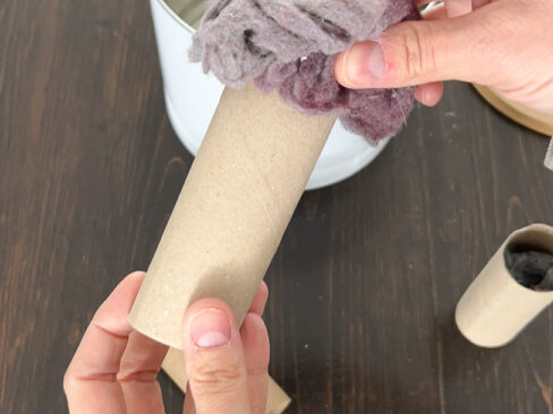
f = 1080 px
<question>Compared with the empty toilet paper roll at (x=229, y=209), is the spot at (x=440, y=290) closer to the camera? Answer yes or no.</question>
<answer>No.</answer>
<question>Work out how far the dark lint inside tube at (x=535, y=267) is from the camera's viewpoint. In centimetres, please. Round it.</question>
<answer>52</answer>
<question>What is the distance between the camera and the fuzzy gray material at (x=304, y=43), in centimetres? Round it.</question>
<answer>40</answer>
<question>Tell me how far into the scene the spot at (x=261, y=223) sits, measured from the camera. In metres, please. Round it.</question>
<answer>0.43</answer>
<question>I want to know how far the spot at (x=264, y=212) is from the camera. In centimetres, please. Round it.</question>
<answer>43</answer>
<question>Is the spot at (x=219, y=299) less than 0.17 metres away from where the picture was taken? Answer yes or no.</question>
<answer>No.</answer>
